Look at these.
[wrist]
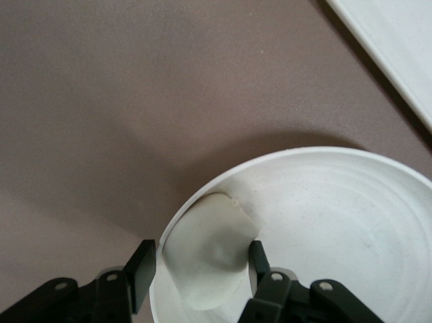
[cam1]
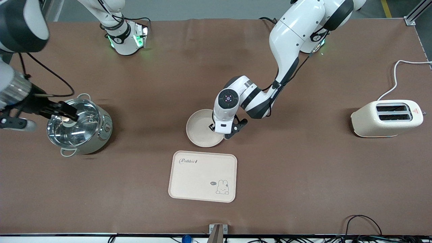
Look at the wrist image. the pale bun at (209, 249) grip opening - 0.06 m
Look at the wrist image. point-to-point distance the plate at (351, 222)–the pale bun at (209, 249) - 0.09 m
